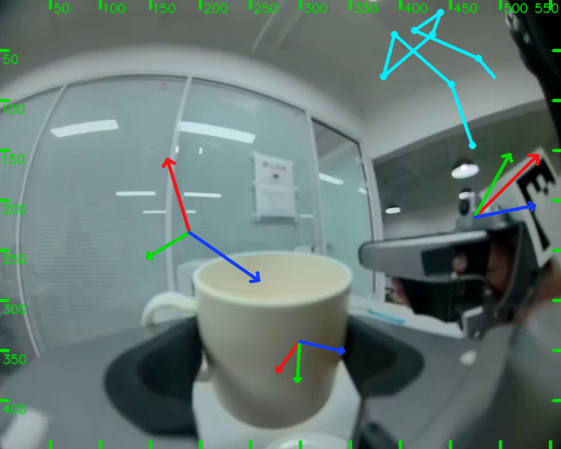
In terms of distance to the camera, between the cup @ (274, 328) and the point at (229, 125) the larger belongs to the point at (229, 125).
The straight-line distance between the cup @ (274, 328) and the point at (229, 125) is 1254 mm.
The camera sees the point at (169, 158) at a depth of 779 mm.
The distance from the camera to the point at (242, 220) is 959 mm.
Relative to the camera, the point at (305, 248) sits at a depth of 940 mm.
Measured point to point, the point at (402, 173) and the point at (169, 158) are 4905 mm apart.
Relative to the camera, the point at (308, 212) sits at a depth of 1232 mm.
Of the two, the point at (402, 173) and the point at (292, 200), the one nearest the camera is the point at (292, 200).
